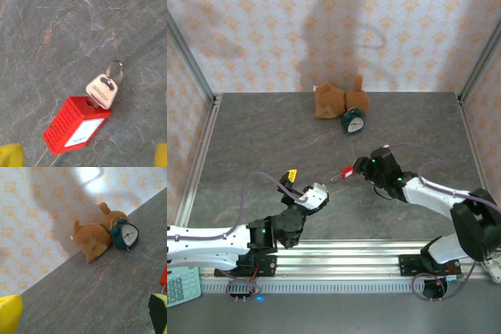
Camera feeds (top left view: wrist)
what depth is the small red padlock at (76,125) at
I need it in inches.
5.9 in.
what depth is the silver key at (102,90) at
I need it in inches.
6.2 in.
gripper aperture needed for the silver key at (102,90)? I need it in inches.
0.9 in.
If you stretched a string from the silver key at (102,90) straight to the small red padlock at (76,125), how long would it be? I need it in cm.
3.2 cm.
